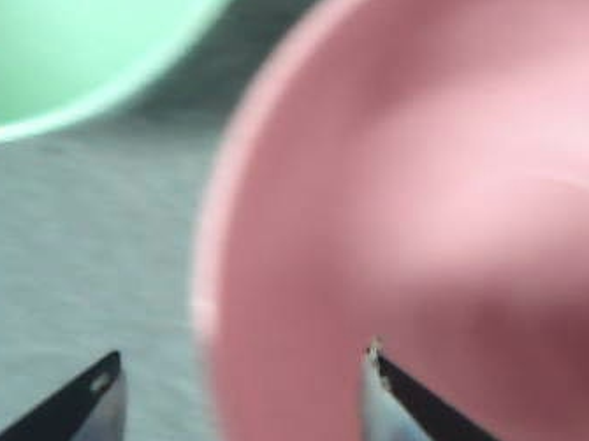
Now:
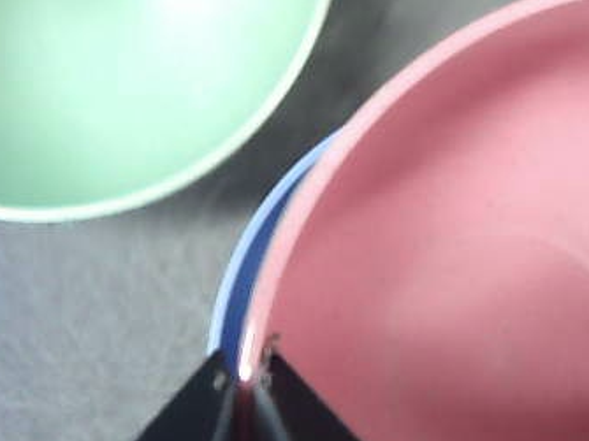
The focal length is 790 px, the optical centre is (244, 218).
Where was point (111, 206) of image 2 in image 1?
[52, 115]
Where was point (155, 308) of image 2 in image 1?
[177, 234]
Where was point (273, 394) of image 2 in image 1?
on the gripper
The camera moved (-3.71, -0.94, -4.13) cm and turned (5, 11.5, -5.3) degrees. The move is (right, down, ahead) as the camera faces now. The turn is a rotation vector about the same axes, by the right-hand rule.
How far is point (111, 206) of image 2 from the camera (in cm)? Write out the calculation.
In image 1: (52, 115)
Lens distortion: small
Without the rotation = (52, 115) rotated by (-5, -11.5, 5.3) degrees = (-116, 154)
Parallax in x = -116 - 111 = -227 px
Pixels from centre = -116 - 244 = -360 px
Depth = (focal length * move right - pixels from centre * move ahead) / parallax = (790 * (-3.71) - (-360) * (-4.13)) / (-227) = (-2930.9 - 1486.8) / (-227) = -4417.7 / (-227) = 19.5 cm
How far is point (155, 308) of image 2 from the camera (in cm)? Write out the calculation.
In image 1: (177, 234)
Lens distortion: small
Without the rotation = (177, 234) rotated by (-5, -11.5, 5.3) degrees = (7, 291)
Parallax in x = 7 - 155 = -148 px
Pixels from centre = 7 - 244 = -237 px
Depth = (focal length * move right - pixels from centre * move ahead) / parallax = (790 * (-3.71) - (-237) * (-4.13)) / (-148) = (-2930.9 - 978.81) / (-148) = -3909.71 / (-148) = 26.4 cm
